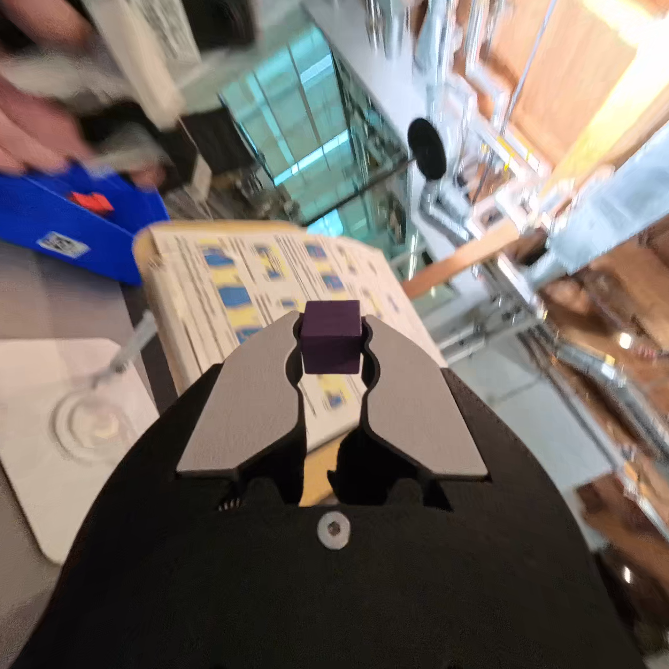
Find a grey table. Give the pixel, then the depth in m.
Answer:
(54, 304), 0.353 m

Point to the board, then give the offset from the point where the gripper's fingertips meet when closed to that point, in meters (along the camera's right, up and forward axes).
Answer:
(253,282), offset (-0.097, 0.054, 0.194)

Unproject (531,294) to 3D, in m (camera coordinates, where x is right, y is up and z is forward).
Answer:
(1.884, 0.385, 2.688)

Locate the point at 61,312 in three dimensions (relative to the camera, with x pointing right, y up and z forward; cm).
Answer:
(-34.6, 2.8, 35.6)

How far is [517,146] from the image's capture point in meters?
2.58

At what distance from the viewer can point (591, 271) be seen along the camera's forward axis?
9.578ft

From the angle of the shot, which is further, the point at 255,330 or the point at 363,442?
the point at 255,330

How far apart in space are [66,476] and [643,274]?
3578 mm

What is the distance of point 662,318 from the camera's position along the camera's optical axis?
7.421 ft

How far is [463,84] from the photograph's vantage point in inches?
101.16

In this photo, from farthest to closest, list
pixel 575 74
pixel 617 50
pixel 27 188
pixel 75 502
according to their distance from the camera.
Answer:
pixel 575 74 > pixel 617 50 > pixel 27 188 > pixel 75 502

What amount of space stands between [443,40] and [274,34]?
9.576 ft

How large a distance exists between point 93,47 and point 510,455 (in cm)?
21.4

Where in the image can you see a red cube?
(92, 202)

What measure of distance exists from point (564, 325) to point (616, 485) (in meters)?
2.54

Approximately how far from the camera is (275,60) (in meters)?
4.29

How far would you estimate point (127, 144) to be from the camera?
0.504 ft

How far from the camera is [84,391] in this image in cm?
32.6

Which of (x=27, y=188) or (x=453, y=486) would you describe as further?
(x=27, y=188)

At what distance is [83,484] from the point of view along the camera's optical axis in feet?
0.92

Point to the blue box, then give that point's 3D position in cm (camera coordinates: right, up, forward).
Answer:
(72, 224), at (-32.3, 13.5, 34.6)

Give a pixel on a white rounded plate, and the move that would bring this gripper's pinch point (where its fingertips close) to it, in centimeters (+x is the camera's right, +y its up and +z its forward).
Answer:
[54,416], offset (-28.6, -9.2, 14.3)
